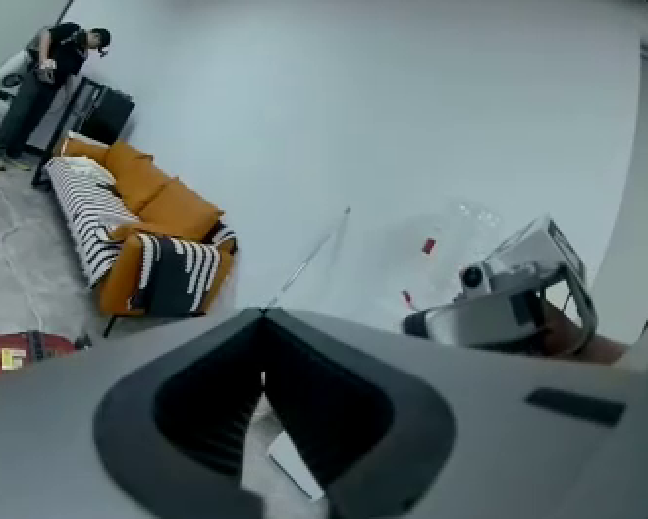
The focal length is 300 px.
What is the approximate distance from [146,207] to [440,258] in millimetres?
1651

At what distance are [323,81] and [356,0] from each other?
0.662 m

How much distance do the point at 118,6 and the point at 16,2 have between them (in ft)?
3.569

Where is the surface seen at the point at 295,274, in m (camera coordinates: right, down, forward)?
(-0.133, 0.072, 1.456)

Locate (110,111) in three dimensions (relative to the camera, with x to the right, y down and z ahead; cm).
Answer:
(-192.6, -126.7, 202.1)

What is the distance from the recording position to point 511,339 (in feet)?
0.531

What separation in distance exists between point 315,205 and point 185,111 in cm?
150.6

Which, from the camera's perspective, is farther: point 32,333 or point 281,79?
point 281,79

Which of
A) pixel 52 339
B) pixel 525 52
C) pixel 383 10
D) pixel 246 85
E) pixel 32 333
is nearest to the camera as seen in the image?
pixel 32 333

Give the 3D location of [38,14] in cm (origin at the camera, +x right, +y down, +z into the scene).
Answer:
(-272.9, -220.9, 136.8)

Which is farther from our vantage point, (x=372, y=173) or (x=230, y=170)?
(x=230, y=170)

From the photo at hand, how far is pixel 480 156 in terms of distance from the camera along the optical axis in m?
1.268

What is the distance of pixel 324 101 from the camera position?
5.171 feet

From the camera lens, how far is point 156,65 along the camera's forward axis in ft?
7.769

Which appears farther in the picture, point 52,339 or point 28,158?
point 28,158

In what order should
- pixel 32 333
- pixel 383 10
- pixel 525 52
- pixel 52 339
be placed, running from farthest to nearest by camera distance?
pixel 383 10
pixel 525 52
pixel 52 339
pixel 32 333

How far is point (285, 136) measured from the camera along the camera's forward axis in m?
1.668

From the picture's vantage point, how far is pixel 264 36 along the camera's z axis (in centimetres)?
179.1

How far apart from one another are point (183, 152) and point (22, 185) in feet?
4.550

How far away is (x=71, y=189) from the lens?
1.441m

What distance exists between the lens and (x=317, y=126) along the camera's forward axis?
5.219 feet

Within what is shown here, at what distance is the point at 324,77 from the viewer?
157.9 centimetres

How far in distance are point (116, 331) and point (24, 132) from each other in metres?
2.049
